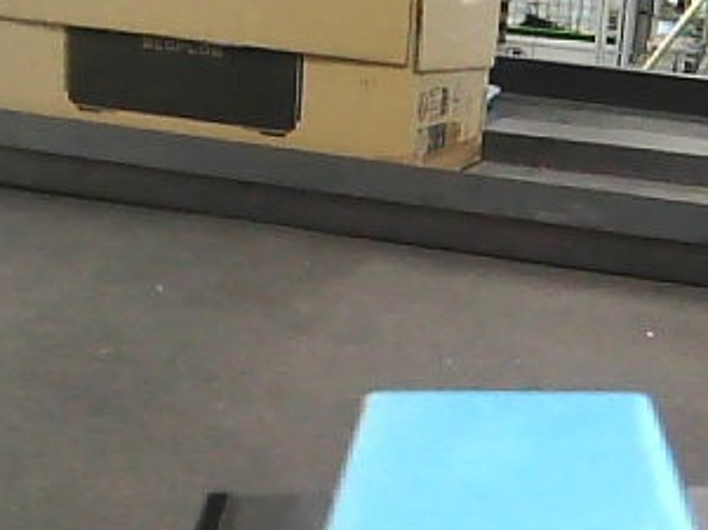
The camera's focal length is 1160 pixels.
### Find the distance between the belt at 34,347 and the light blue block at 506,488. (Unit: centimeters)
80.3

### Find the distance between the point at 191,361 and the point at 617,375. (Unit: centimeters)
30.0

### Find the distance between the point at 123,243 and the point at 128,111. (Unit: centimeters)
14.7

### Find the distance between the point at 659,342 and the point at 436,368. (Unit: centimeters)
17.7

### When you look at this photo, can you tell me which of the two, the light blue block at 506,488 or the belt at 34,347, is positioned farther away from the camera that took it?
belt

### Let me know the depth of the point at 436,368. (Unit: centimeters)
82.9

